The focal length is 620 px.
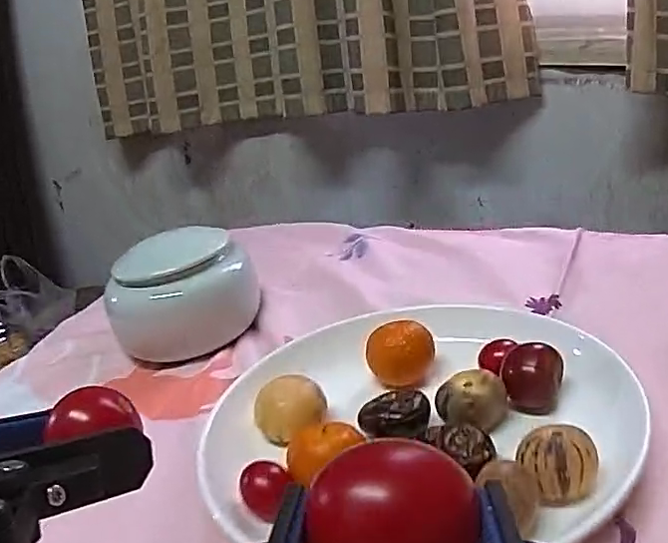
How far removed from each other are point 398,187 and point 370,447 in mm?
1071

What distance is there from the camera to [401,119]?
110.2 centimetres

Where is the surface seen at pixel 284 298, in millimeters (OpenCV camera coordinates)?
(-45, 25, 562)

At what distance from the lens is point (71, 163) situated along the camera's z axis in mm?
1507

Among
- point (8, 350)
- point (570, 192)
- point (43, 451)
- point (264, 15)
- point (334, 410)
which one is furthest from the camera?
point (8, 350)

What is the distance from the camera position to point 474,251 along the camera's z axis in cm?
57.1

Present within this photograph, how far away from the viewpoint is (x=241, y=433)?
36.8cm

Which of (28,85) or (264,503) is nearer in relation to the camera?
(264,503)

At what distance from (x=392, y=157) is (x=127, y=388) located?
778mm

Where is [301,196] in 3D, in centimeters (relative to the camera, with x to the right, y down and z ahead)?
(-6.7, -15.4, 124.9)

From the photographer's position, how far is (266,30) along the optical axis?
1.11m

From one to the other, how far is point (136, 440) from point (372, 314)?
0.30 meters

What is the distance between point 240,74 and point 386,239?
2.262 feet

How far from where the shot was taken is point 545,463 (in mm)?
266

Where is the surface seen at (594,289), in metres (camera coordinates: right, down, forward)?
(0.213, 0.012, 0.473)

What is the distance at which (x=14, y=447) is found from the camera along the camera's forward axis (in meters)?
0.16

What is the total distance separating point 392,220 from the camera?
46.78 inches

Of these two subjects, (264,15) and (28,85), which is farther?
(28,85)

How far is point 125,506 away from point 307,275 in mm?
297

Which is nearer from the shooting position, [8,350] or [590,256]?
[590,256]

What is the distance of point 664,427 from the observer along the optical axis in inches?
12.47

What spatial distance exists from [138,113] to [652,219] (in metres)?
1.06

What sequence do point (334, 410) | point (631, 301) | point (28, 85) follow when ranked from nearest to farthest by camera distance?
point (334, 410) < point (631, 301) < point (28, 85)
